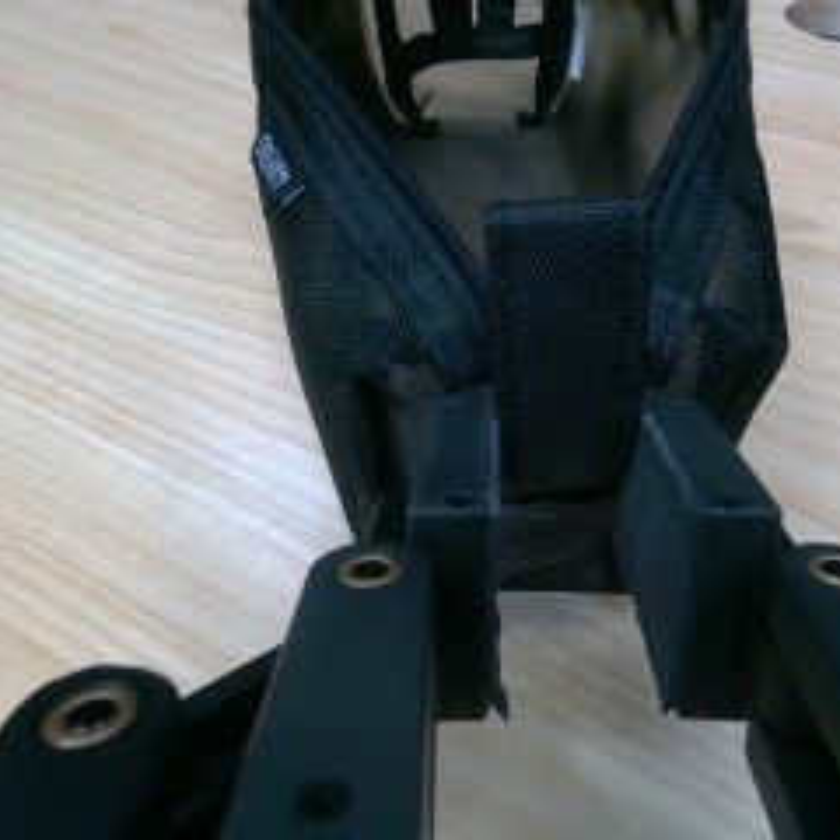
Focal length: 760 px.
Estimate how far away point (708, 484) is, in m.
0.076
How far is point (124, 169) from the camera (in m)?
0.260
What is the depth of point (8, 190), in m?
0.252
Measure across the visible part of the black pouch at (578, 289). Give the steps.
Real size ~ 6.5 cm
Opposite edges: (283, 302), (780, 281)
Size in the image = sqrt((780 - 283)**2 + (302 - 281)**2) = 497 px
